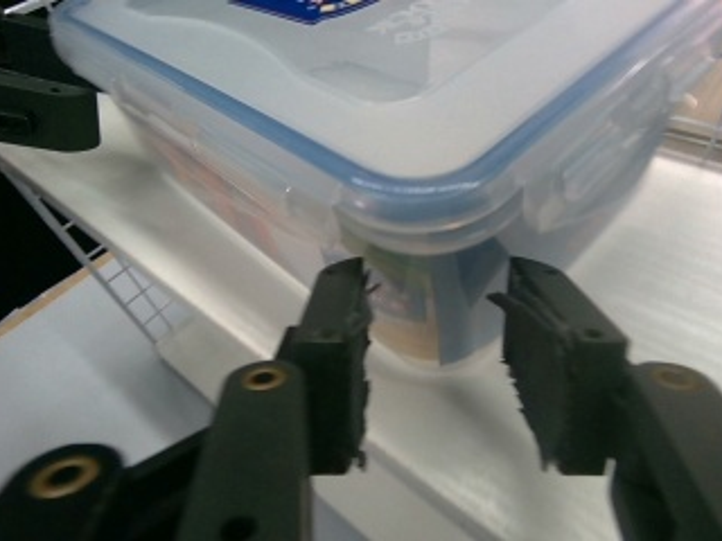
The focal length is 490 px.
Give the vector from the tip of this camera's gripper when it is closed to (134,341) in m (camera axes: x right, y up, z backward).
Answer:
(-0.211, -0.053, -0.322)

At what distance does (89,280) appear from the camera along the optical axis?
0.497m

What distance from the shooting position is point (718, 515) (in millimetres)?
45

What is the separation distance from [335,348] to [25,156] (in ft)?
0.813

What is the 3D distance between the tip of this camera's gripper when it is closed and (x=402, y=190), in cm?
3.4

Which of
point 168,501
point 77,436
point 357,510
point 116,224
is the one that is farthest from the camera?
point 77,436

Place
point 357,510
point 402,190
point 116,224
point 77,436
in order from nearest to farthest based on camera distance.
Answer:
point 402,190 → point 116,224 → point 357,510 → point 77,436

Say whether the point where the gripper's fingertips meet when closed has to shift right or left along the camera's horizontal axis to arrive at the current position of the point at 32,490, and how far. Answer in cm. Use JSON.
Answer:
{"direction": "left", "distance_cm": 5.2}

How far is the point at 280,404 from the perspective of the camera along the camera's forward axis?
6.3cm

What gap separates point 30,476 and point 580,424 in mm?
73

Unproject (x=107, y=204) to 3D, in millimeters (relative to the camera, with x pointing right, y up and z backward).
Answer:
(-107, 28, -215)

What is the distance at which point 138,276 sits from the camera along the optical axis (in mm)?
495

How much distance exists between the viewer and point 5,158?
25.2cm

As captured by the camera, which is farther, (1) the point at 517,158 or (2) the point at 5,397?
(2) the point at 5,397

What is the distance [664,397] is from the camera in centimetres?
6.2

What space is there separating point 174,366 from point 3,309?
1.046 meters

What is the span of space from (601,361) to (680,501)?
0.077 ft

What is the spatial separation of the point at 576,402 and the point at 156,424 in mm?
365

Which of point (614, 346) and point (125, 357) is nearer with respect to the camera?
point (614, 346)

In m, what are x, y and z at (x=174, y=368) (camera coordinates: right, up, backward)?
(-0.143, -0.076, -0.387)

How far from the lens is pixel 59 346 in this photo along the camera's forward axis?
446 mm

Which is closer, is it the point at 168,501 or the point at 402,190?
the point at 168,501

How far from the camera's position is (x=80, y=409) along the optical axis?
1.300ft

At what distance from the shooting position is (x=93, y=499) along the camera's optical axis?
0.175 feet

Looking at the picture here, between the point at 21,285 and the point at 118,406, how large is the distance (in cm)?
100.1

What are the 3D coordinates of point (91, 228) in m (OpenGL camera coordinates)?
(-0.110, 0.017, -0.208)

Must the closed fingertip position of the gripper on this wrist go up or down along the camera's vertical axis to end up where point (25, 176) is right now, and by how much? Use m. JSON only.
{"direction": "up", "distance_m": 0.053}
